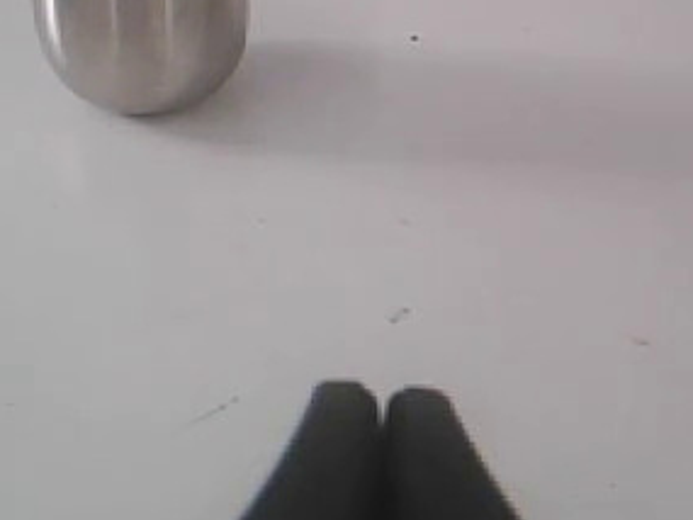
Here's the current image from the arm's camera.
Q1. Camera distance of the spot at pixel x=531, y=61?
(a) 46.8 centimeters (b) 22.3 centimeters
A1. (a)

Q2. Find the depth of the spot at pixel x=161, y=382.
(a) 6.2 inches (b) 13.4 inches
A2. (b)

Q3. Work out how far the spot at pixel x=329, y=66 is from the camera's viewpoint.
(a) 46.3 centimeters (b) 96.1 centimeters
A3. (a)

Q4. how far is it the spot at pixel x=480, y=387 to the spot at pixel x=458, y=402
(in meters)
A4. 0.008 meters

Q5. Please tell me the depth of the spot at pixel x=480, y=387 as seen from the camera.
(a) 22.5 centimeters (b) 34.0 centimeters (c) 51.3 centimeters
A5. (b)

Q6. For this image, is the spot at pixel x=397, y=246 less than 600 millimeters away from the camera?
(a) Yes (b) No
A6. (a)

